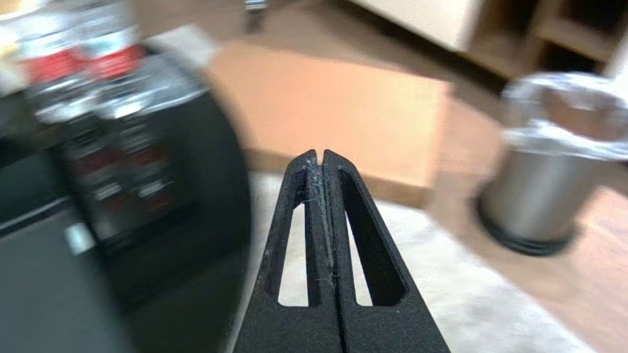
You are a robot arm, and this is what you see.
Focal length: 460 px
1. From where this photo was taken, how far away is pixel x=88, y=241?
43.5 centimeters
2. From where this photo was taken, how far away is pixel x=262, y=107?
123.5 centimeters
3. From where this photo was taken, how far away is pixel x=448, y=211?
109.7 centimeters
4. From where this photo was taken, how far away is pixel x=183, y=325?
37.9 centimeters
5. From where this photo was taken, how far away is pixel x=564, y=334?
88.2 centimeters
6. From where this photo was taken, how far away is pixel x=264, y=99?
126.2 centimeters
